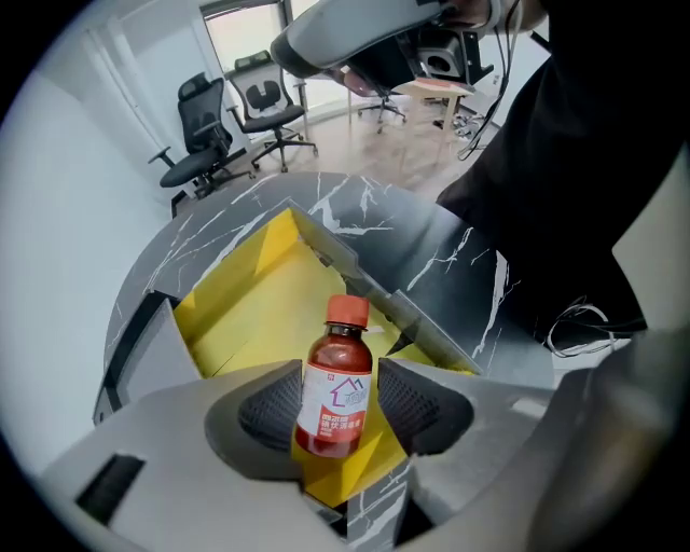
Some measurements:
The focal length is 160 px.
Operator: What is the distance between the camera and the opened box at (254, 308)? Report lengths in centimeters.
Robot: 14.1 centimetres.
Operator: I'm wondering how far pixel (321, 232) is from the opened box at (254, 308). Report lengths in centimeters.
Robot: 9.6 centimetres.
Operator: Can you tell if pixel (347, 328) is more than 20 centimetres away from the camera? Answer yes or no.
Robot: No.
Operator: From where the camera is, is pixel (453, 349) the more distant one compared to pixel (321, 232)? Answer yes or no.
Robot: No.
Operator: Calculate the distance from pixel (219, 248) to pixel (360, 280). Report lengths in centimeters.
Robot: 17.9 centimetres.
Operator: Tell me how far into the scene pixel (413, 339) sits, measured from the camera. Report lengths in centimeters.
Robot: 12.6 centimetres.
Operator: Q: distance between pixel (453, 349) and pixel (413, 339)? Report lengths in centimeters.
Robot: 4.0 centimetres.
